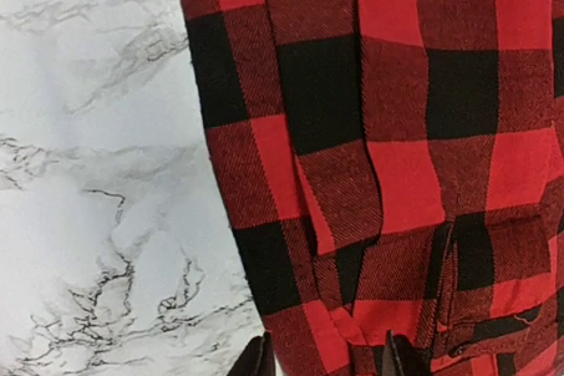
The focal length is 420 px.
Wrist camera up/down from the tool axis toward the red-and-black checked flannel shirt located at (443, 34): up
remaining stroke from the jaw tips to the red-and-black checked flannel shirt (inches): 4.0
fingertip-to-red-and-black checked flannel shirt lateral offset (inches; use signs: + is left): -1.8
